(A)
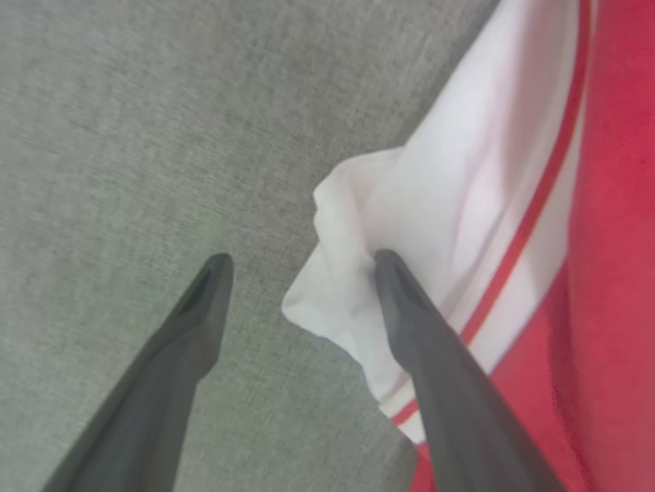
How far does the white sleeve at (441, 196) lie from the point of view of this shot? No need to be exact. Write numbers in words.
Ten centimetres

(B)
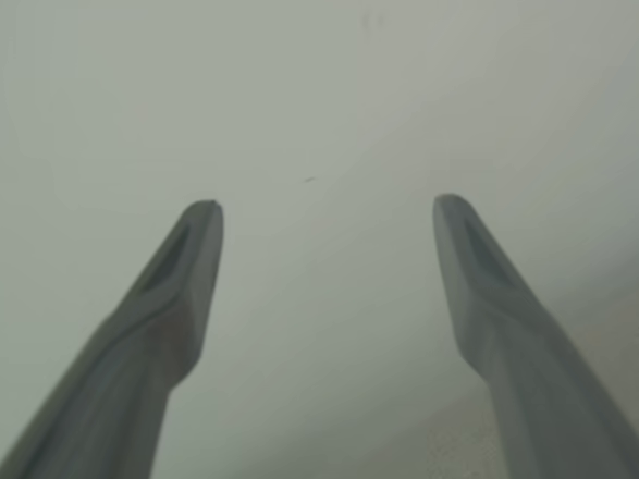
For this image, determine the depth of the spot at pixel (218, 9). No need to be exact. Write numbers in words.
Thirty-nine centimetres

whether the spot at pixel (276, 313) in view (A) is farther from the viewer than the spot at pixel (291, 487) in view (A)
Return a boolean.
False

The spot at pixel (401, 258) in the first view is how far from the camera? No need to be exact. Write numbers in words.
Ten centimetres

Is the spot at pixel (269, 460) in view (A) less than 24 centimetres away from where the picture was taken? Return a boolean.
True

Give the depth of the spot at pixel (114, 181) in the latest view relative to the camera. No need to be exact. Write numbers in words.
Forty-four centimetres

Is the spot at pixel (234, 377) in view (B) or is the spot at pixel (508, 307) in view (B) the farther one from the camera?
The spot at pixel (234, 377) in view (B)

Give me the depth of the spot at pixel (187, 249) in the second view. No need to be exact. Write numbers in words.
Nine centimetres

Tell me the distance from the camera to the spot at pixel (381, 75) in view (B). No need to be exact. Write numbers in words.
Forty-three centimetres

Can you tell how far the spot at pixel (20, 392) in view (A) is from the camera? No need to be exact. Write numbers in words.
Fourteen centimetres

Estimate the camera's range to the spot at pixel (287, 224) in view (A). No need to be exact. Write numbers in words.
Eleven centimetres

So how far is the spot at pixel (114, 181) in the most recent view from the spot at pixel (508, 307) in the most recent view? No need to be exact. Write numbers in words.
Forty-two centimetres

